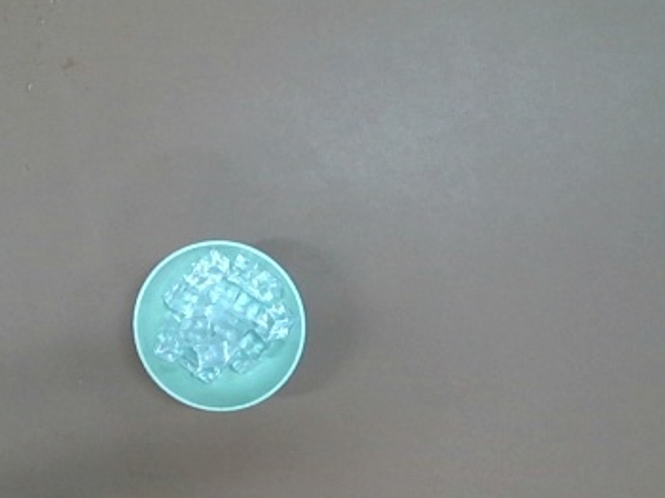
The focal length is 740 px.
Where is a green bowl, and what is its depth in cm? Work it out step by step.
Location: (235, 391)
Opposite edges: (133, 325), (304, 325)
Size in the image = 304 - 133 = 171 px
Actual size: about 13.4 cm
Distance from the camera = focal length * actual size / size in the image = 740 * 13.4 / 171 = 58.0 cm
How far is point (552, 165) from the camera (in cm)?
59.6
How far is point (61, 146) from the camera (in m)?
0.60
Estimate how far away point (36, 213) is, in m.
0.61
